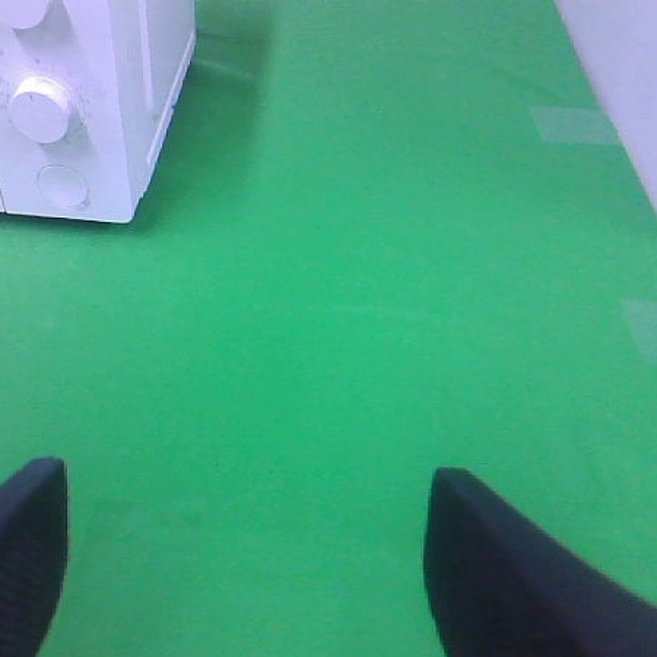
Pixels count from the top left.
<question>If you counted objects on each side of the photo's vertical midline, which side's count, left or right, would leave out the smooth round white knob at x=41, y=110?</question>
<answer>right</answer>
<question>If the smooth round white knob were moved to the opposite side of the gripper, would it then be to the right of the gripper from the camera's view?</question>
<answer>yes</answer>
